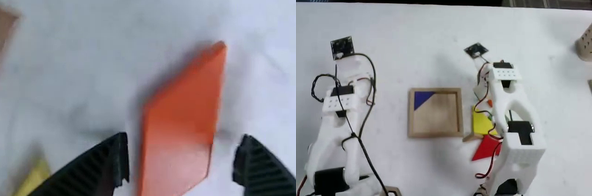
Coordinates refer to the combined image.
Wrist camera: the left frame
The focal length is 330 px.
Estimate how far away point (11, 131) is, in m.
0.121
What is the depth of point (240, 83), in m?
0.117
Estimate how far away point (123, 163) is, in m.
0.117
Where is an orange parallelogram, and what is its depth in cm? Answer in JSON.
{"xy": [180, 134], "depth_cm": 11.6}
